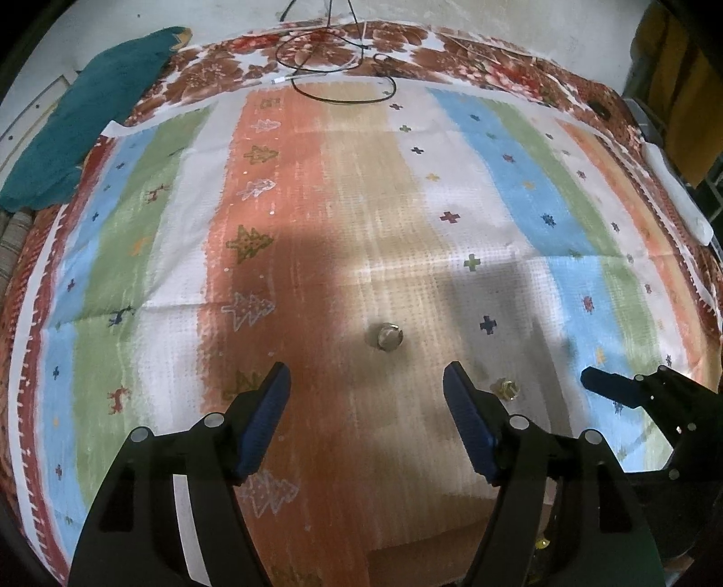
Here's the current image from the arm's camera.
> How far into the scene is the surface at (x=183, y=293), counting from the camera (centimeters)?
20.5 cm
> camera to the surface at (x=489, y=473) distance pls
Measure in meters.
0.065 m
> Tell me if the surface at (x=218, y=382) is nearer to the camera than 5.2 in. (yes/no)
No
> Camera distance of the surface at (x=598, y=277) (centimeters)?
25.1 cm
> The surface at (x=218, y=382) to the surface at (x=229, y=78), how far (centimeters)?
59.5 cm
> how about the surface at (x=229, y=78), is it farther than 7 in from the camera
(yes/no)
Yes
